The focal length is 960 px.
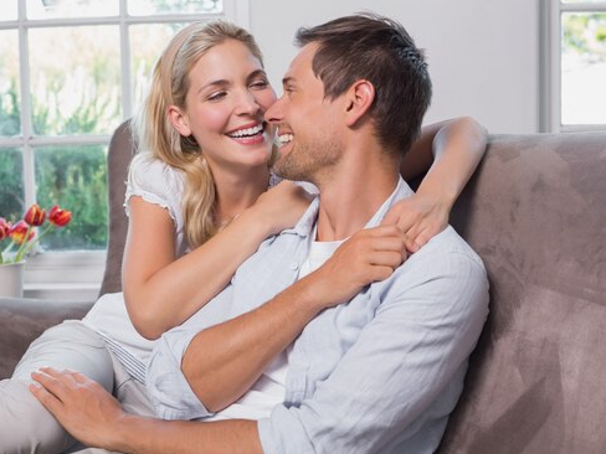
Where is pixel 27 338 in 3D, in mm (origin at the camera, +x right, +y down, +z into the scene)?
(-677, 273, 2345)

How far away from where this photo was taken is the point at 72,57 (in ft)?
11.9

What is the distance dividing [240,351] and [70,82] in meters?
2.35

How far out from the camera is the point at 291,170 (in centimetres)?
169

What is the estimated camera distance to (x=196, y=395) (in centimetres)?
163

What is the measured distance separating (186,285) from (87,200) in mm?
1984

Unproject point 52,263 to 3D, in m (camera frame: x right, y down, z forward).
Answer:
(-0.95, 0.14, 3.61)

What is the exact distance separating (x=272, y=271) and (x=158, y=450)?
39 centimetres

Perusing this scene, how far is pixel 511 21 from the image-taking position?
3263 mm

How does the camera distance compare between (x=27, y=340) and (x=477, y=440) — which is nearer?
(x=477, y=440)

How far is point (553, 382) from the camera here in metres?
1.46

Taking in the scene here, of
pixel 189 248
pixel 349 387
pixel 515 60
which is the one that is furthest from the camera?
pixel 515 60

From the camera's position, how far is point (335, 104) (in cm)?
165

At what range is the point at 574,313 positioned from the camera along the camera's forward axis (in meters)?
1.47

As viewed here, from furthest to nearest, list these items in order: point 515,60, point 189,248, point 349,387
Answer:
point 515,60 > point 189,248 > point 349,387

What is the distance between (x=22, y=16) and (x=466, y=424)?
8.64ft

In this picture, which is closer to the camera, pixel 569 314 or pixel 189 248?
pixel 569 314

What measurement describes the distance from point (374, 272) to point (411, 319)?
0.10m

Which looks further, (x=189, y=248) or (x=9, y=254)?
(x=9, y=254)

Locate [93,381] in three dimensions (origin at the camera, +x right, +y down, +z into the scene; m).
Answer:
(-0.41, 0.30, 1.87)

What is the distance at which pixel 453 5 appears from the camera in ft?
10.6

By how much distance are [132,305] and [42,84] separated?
1.99 meters

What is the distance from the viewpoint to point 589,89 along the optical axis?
3680 mm
